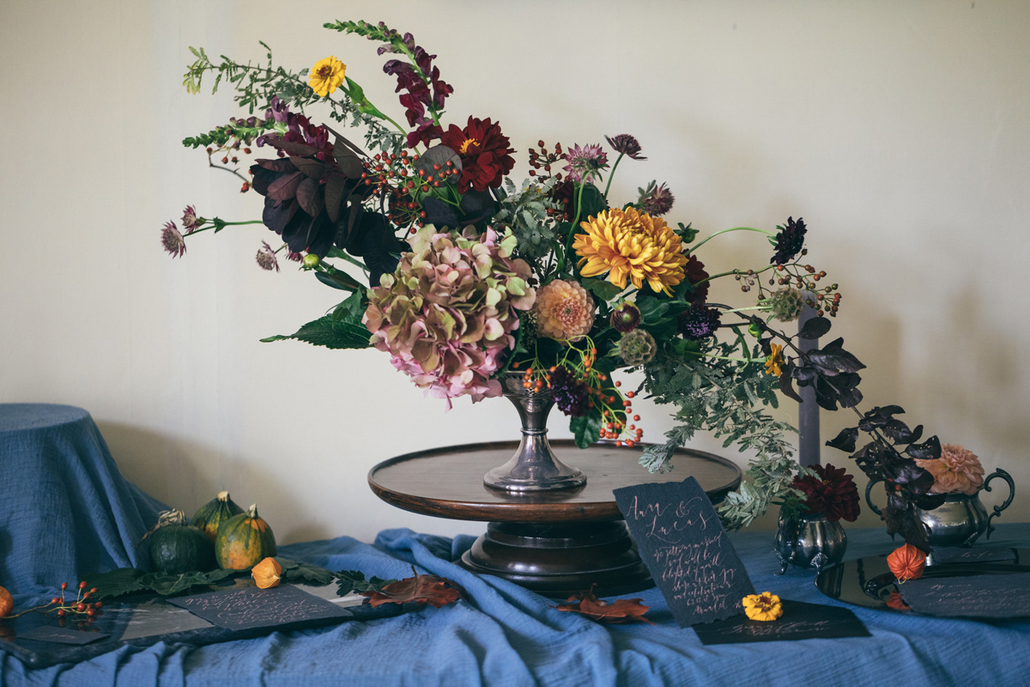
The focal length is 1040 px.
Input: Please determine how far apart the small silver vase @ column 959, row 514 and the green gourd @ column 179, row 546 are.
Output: About 69.9 cm
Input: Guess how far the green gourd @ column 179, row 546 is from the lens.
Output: About 94.6 cm
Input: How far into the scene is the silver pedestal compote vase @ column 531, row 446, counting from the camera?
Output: About 90.0 cm
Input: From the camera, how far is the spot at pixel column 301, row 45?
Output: About 112.8 cm
